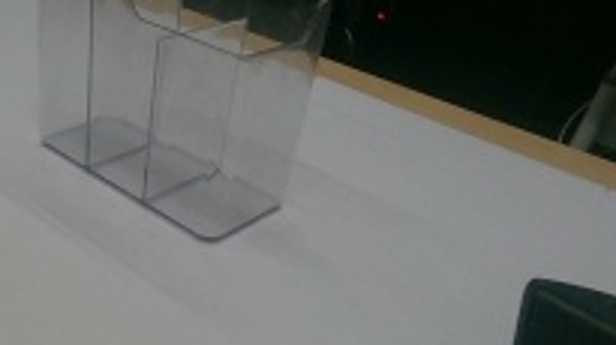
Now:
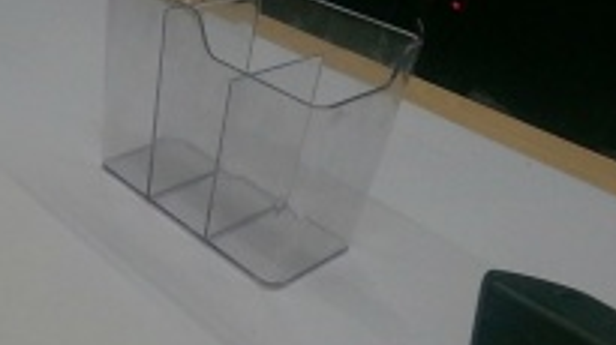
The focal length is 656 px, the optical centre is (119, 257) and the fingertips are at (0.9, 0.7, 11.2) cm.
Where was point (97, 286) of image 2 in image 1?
[39, 249]
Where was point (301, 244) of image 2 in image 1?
[235, 202]
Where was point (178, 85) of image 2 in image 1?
[109, 51]
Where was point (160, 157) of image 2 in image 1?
[97, 133]
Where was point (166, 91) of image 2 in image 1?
[98, 59]
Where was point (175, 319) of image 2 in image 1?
[117, 274]
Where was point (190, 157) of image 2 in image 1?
[126, 132]
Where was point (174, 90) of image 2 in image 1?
[106, 57]
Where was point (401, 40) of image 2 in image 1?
out of view
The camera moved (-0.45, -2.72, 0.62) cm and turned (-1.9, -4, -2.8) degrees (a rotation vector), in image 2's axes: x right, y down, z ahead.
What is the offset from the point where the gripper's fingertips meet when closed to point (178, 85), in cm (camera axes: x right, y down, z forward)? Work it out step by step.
Match in image 1: (109, 51)
Lens distortion: small
With the camera's turn undone = (109, 51) rotated by (1.9, 4, 2.8) degrees = (166, 27)
Parallax in y = 27 - 85 = -58 px
Pixels from centre = 27 - 257 = -230 px
Depth = (focal length × move down - pixels from centre × move ahead) / parallax = (656 × (-2.72) - (-230) × 0.62) / (-58) = (-1784.32 - (-142.6)) / (-58) = -1641.72 / (-58) = 28.3 cm
Right of the camera = (x - centre x) × depth / focal length = (178 - 119) × 28.3 / 656 = 2.5 cm
Down from the camera = (y - centre y) × depth / focal length = (85 - 257) × 28.3 / 656 = -7.4 cm
Offset = (right, down, depth) - fingertips = (2.5, -7.4, 28.3) - (0.9, 0.7, 11.2) = (1.6, -8.1, 17.1) cm
If I closed now, would that point be between the fingertips? no
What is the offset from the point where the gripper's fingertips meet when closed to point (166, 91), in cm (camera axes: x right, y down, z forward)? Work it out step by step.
Match in image 1: (98, 59)
Lens distortion: small
With the camera's turn undone = (98, 59) rotated by (1.9, 4, 2.8) degrees = (154, 35)
Parallax in y = 35 - 91 = -56 px
Pixels from centre = 35 - 257 = -222 px
Depth = (focal length × move down - pixels from centre × move ahead) / parallax = (656 × (-2.72) - (-222) × 0.62) / (-56) = (-1784.32 - (-137.64)) / (-56) = -1646.68 / (-56) = 29.4 cm
Right of the camera = (x - centre x) × depth / focal length = (166 - 119) × 29.4 / 656 = 2.1 cm
Down from the camera = (y - centre y) × depth / focal length = (91 - 257) × 29.4 / 656 = -7.4 cm
Offset = (right, down, depth) - fingertips = (2.1, -7.4, 29.4) - (0.9, 0.7, 11.2) = (1.2, -8.1, 18.2) cm
If I closed now, would that point be between the fingertips? no
